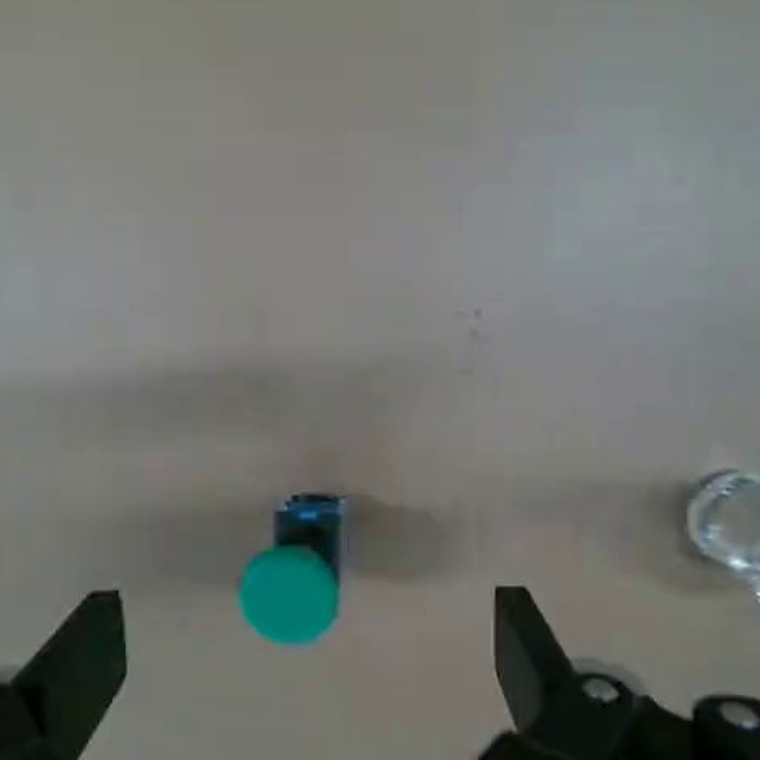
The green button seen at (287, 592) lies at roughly 24 centimetres from the camera.
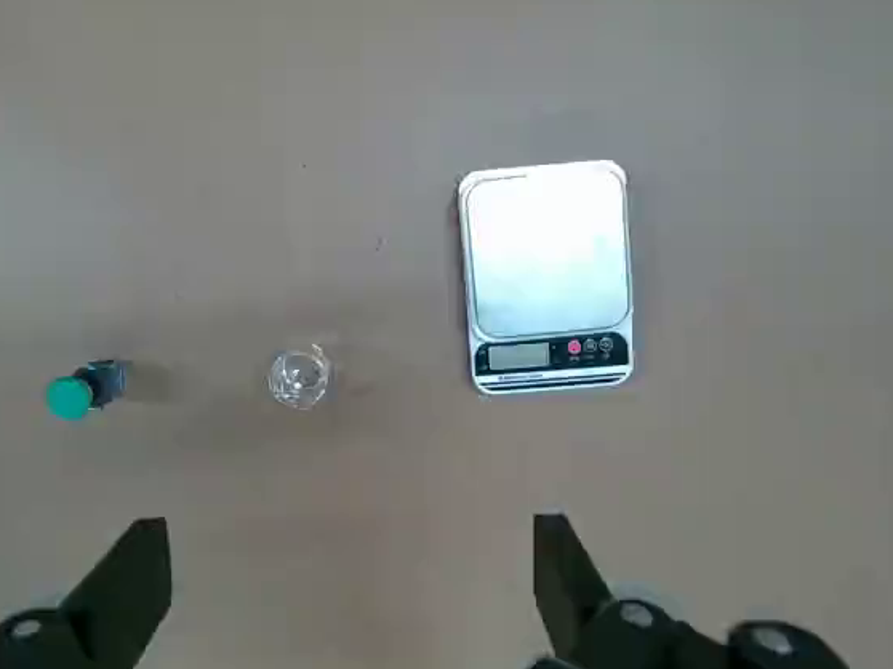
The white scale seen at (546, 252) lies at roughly 54 centimetres from the camera.
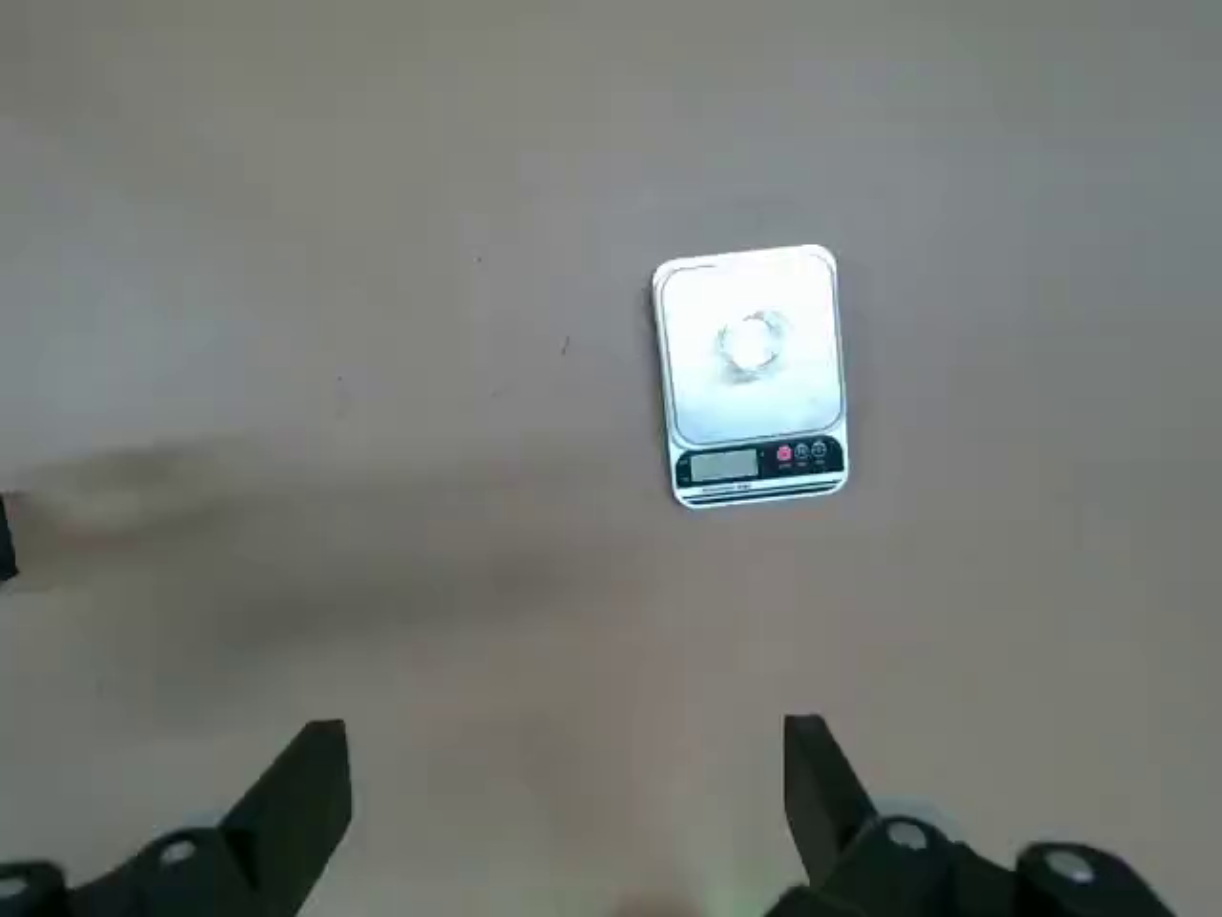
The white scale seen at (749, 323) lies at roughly 58 centimetres from the camera.
